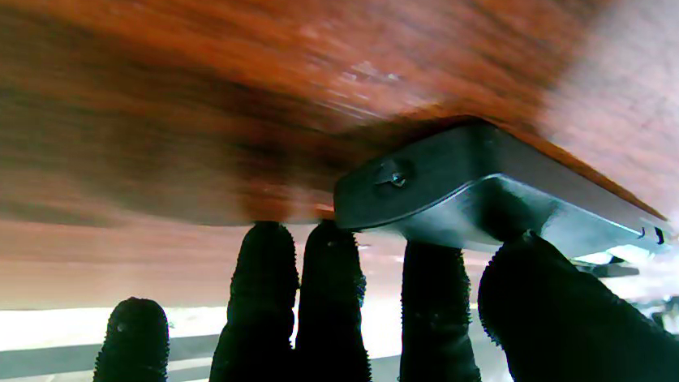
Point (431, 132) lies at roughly 0.073 metres from the camera.
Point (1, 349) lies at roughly 0.367 metres from the camera.
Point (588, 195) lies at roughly 0.100 metres from the camera.
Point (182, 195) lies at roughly 0.106 metres from the camera.
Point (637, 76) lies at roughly 0.068 metres from the camera.
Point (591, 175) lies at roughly 0.105 metres from the camera.
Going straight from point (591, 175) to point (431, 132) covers 0.054 metres.
